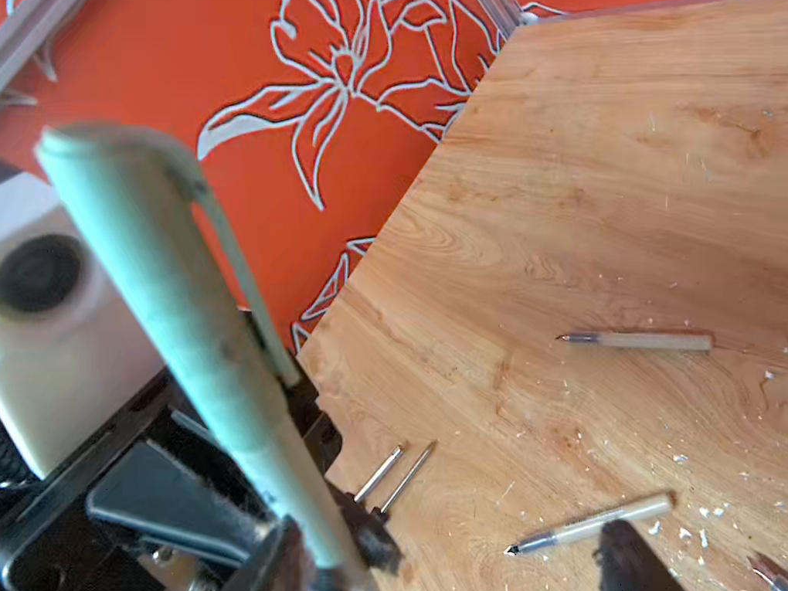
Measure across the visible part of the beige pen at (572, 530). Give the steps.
True size: about 12.3 cm
Edges: (505, 551), (671, 500)
Size in the image = sqrt((671 - 505)^2 + (551 - 500)^2) = 174 px
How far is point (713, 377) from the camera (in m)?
0.353
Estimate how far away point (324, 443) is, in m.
0.206
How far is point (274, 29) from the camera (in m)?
0.646
